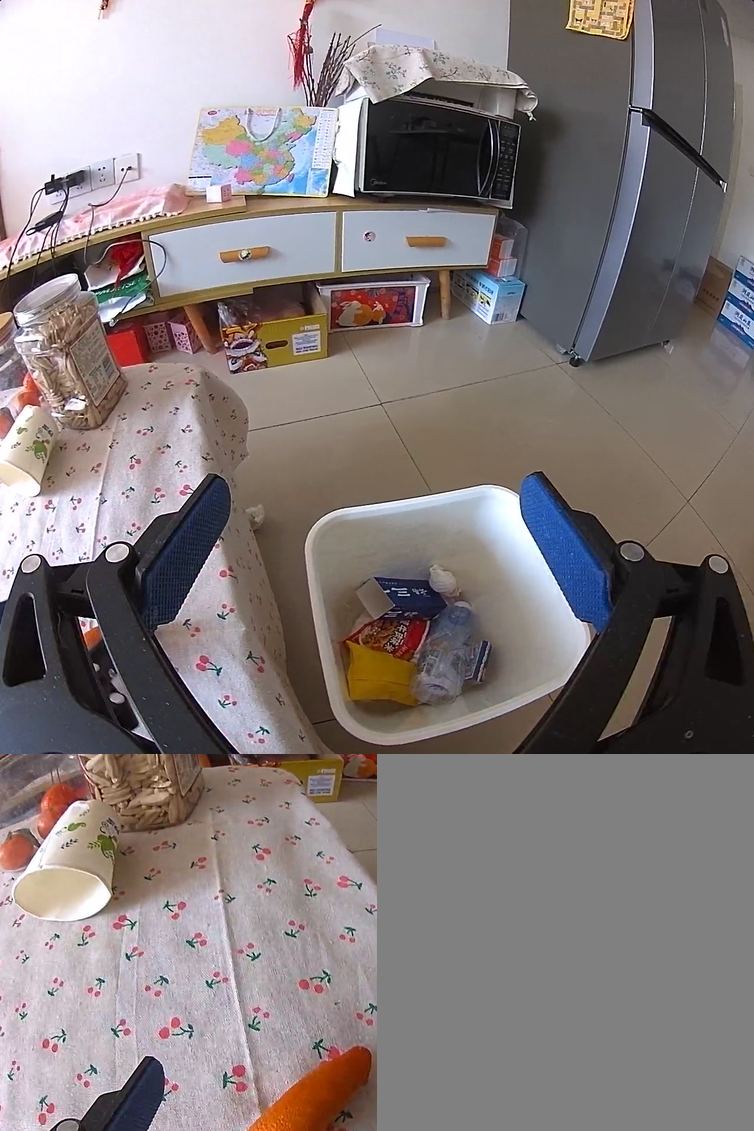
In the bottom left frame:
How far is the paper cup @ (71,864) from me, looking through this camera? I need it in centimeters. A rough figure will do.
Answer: roughly 19 centimeters
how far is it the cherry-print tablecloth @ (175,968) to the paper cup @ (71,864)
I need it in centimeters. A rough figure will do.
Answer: roughly 9 centimeters
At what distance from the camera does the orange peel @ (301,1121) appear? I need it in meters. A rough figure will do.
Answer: roughly 0.11 meters
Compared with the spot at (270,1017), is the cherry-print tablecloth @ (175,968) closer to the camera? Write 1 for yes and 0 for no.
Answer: 0
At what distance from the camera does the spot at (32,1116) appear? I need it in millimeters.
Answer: roughly 158 millimeters
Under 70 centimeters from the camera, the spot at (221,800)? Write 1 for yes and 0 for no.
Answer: 1
